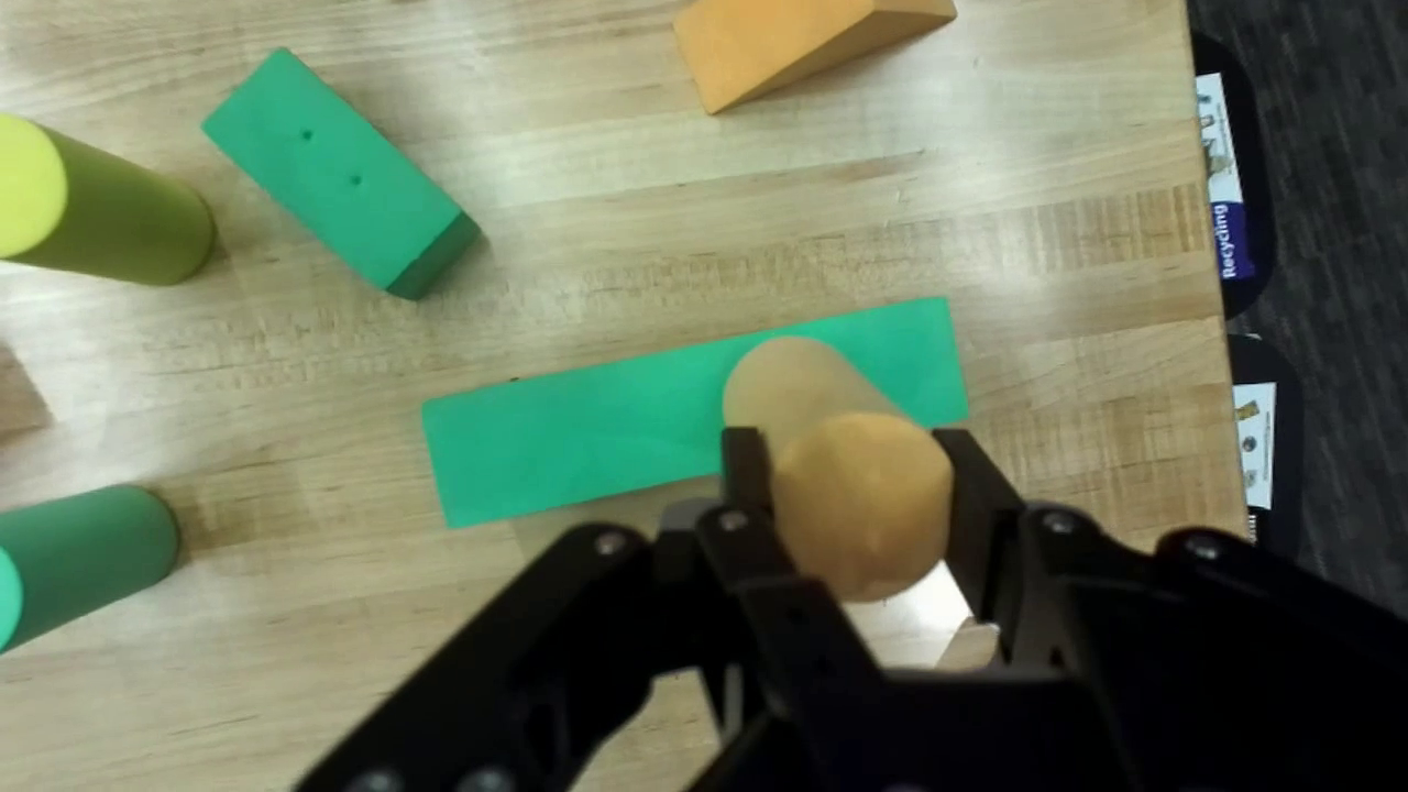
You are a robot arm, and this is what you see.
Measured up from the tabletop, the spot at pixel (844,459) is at 15.4cm.
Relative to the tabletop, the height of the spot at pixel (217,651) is 0.0cm.
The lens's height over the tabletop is 30.1cm.
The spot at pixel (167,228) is 2.8cm above the tabletop.
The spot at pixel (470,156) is 0.0cm above the tabletop.
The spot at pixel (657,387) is 7.8cm above the tabletop.
